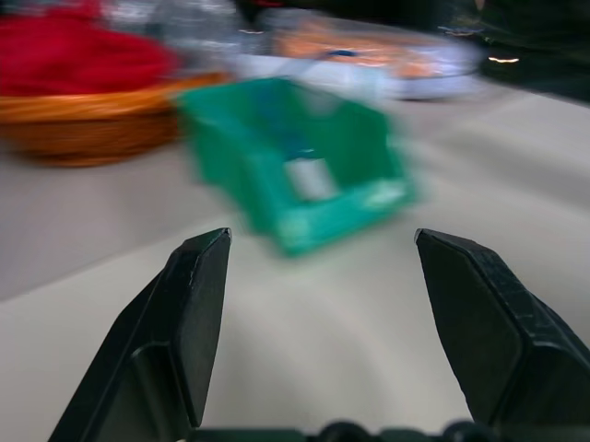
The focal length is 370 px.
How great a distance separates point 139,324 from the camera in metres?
0.064

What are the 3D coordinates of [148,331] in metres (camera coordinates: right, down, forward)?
(-0.025, 0.019, 0.062)

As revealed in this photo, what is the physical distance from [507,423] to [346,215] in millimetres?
172

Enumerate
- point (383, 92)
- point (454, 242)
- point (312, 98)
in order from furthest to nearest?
point (383, 92)
point (312, 98)
point (454, 242)

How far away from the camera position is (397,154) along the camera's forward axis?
0.838 ft

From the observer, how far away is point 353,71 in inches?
16.70

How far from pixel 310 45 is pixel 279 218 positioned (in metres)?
0.340

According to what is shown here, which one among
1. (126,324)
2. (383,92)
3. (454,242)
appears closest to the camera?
(126,324)

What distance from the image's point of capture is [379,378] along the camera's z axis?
0.167 meters

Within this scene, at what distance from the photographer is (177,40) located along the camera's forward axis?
346 millimetres

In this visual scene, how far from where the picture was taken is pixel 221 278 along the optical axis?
0.093m

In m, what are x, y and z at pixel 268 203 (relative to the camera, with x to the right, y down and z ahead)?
(-0.015, -0.011, 0.218)

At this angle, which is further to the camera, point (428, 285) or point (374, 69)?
point (374, 69)

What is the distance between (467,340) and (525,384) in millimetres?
14

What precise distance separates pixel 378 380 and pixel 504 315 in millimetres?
116

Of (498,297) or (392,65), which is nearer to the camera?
(498,297)

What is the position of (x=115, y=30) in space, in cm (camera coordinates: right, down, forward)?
(-17.1, -18.4, 34.5)

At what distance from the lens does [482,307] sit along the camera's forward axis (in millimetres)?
70

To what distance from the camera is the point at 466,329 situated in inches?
2.98

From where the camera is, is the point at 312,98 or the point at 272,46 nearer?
the point at 312,98

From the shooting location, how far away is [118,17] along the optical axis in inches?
13.89

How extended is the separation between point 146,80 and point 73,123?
2.46 inches
